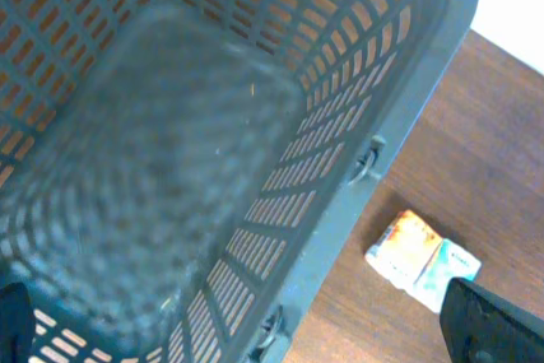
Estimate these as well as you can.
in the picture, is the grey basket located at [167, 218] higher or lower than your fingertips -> higher
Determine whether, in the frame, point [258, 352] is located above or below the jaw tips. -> below
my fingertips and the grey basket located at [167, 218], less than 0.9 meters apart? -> yes
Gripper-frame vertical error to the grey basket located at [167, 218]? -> down by 0.190 meters
